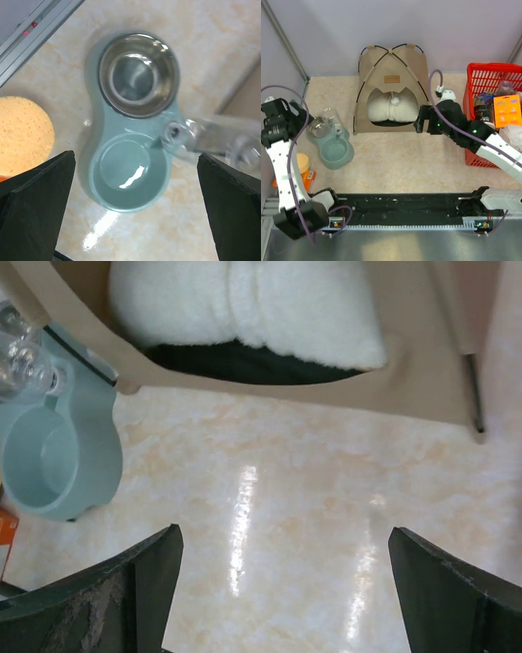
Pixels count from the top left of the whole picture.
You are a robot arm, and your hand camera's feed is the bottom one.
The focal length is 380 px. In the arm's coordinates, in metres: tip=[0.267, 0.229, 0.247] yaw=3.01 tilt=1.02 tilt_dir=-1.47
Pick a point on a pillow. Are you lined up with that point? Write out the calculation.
Pillow: pixel (248, 296)
Where the gripper would land if it went straight down: (372, 528)
Offset right in the image ~ -0.083 m
Offset up in the image ~ 0.191 m
Image right, in the arm's axes = (cos(yaw), sin(yaw)) = (cos(3.01), sin(3.01)) = (-0.991, 0.131)
Image up, in the arm's axes = (-sin(yaw), cos(yaw)) = (-0.131, -0.991)
Move = offset right * image right + offset up * image up = -0.083 * (-0.991, 0.131) + 0.191 * (-0.131, -0.991) = (0.057, -0.200) m
New position = tip + move = (0.267, 0.229) + (0.057, -0.200) = (0.324, 0.029) m
Distance to move = sqrt(0.057**2 + (-0.200)**2) = 0.208 m
Lined up (within 0.02 m)? 0.208 >= 0.02, so no
